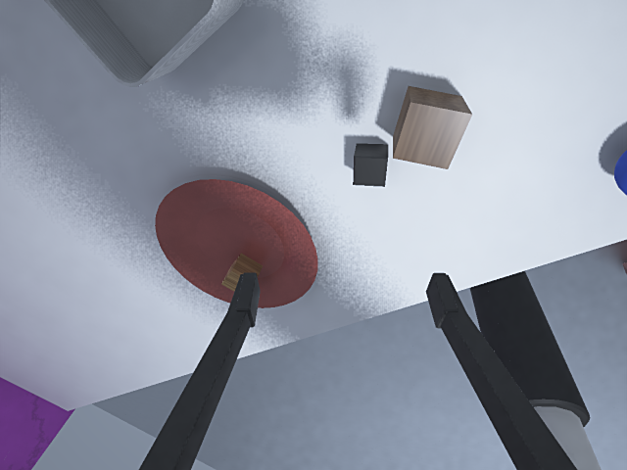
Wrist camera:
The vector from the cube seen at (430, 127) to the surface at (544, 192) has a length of 0.114 meters.
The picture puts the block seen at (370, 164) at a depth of 0.221 meters.
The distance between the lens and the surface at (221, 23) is 0.200 meters.
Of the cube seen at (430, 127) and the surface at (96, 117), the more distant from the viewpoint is the surface at (96, 117).
